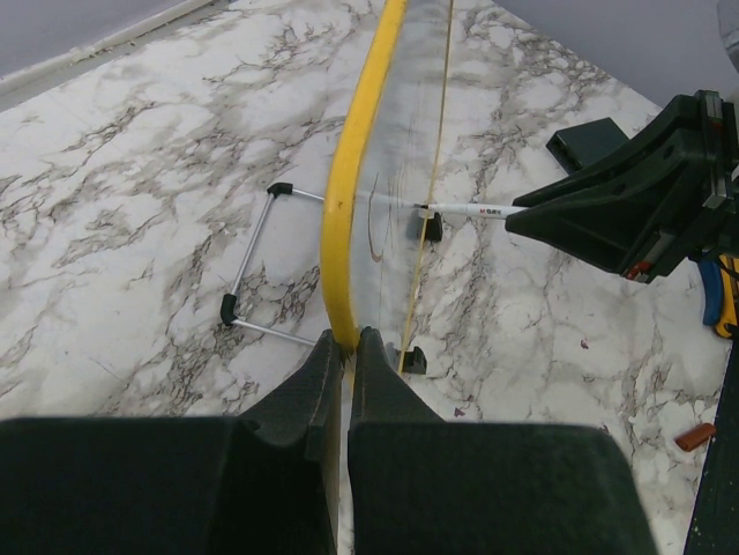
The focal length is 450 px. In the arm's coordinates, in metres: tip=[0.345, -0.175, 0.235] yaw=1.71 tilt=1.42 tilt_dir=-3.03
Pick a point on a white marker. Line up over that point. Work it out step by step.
White marker: pixel (476, 211)
Going straight down, the gripper lands at: (352, 340)
Error right in the image ≈ 0.101 m
Error up in the image ≈ 0.154 m
Image right, in the arm's axes = (cos(yaw), sin(yaw)) = (cos(1.71), sin(1.71)) = (-0.139, 0.990)
Image up, in the arm's axes = (-sin(yaw), cos(yaw)) = (-0.990, -0.139)
Move = error right × image right + error up × image up = 0.101 × (-0.139, 0.990) + 0.154 × (-0.990, -0.139) = (-0.166, 0.079) m
Target = tip + move = (0.345, -0.175) + (-0.166, 0.079) = (0.179, -0.096) m
Length of the move = √((-0.166)² + 0.079²) = 0.184 m
Lined up to begin with (within 0.02 m)? 0.184 ≥ 0.02, so no
